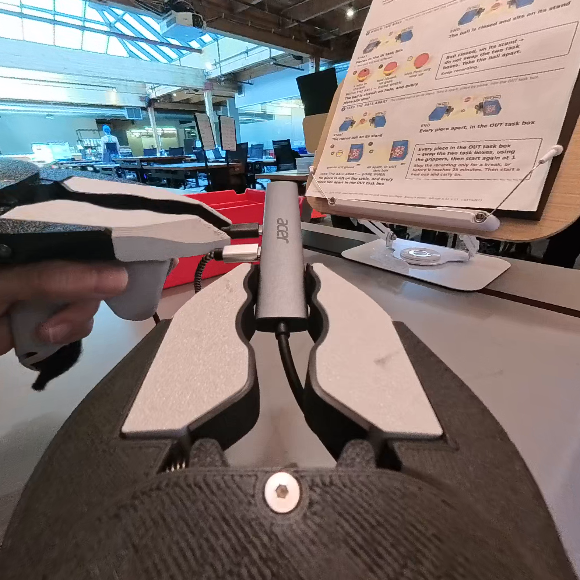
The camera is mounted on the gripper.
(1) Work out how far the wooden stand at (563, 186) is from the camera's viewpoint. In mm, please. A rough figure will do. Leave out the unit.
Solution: 296
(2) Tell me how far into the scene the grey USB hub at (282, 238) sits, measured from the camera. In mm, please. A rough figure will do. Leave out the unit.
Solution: 147
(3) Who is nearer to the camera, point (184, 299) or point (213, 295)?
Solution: point (213, 295)
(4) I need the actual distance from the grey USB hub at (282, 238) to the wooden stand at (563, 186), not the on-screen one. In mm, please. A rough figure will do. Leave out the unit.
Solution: 317
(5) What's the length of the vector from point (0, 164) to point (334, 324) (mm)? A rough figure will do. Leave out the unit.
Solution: 193
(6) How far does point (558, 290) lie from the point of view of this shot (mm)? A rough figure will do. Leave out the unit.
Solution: 393
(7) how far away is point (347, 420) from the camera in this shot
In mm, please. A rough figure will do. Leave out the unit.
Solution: 68
